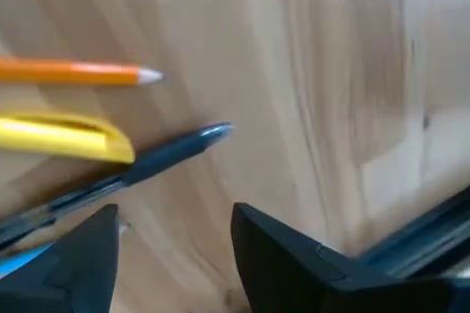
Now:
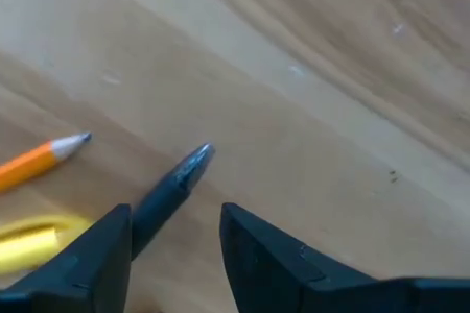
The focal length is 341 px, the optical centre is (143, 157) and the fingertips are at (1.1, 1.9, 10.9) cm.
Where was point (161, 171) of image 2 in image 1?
[189, 124]
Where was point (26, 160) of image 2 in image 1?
[111, 69]
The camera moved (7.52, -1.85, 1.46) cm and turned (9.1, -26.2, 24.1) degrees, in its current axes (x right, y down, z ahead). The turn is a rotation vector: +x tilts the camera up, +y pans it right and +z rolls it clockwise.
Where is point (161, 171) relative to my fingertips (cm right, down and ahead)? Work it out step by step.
Same point in image 1: (189, 124)
Lens distortion: small
With the camera's turn undone = (189, 124) rotated by (-9.1, 26.2, -24.1) degrees = (355, 121)
Disparity in x = 355 - 161 = 194 px
Pixels from centre = 355 - 143 = 212 px
Depth = (focal length * move right - pixels from centre * move ahead) / disparity = (341 * 7.52 - 212 * 1.46) / 194 = (2564.32 - 309.52) / 194 = 2254.8 / 194 = 11.6 cm
Right of the camera = (x - centre x) * depth / focal length = (161 - 143) * 11.6 / 341 = 0.6 cm
Down from the camera = (y - centre y) * depth / focal length = (171 - 157) * 11.6 / 341 = 0.5 cm
From the fingertips = (right, down, depth) - fingertips = (0.6, 0.5, 11.6) - (1.1, 1.9, 10.9) = (-0.5, -1.4, 0.7) cm
Would closing now pinch that exact spot? maybe
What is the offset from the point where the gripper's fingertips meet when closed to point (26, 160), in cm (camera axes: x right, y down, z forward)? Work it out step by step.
Same point in image 1: (111, 69)
Lens distortion: small
With the camera's turn undone = (111, 69) rotated by (-9.1, 26.2, -24.1) degrees = (243, 109)
Disparity in x = 243 - 26 = 217 px
Pixels from centre = 243 - 143 = 100 px
Depth = (focal length * move right - pixels from centre * move ahead) / disparity = (341 * 7.52 - 100 * 1.46) / 217 = (2564.32 - 146) / 217 = 2418.32 / 217 = 11.1 cm
Right of the camera = (x - centre x) * depth / focal length = (26 - 143) * 11.1 / 341 = -3.8 cm
Down from the camera = (y - centre y) * depth / focal length = (160 - 157) * 11.1 / 341 = 0.1 cm
From the fingertips = (right, down, depth) - fingertips = (-3.8, 0.1, 11.1) - (1.1, 1.9, 10.9) = (-4.9, -1.8, 0.2) cm
Would closing now pinch that exact spot? maybe
